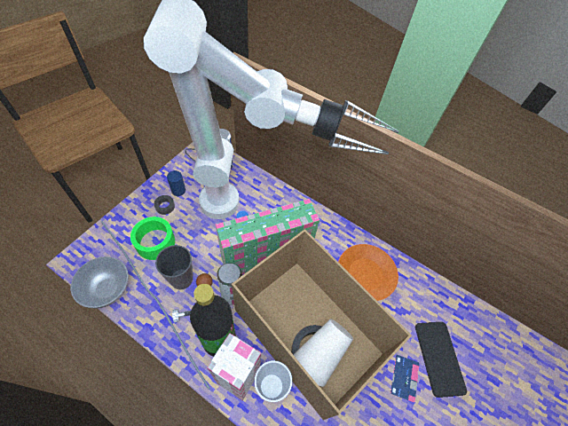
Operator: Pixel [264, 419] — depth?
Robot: About 0.740 m.
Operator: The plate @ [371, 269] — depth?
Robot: About 0.935 m.
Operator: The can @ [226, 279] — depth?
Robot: About 0.757 m.
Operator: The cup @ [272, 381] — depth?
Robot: About 0.776 m.
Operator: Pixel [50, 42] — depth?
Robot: About 1.615 m.
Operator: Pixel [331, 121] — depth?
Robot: About 0.735 m.
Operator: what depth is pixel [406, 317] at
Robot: About 0.877 m.
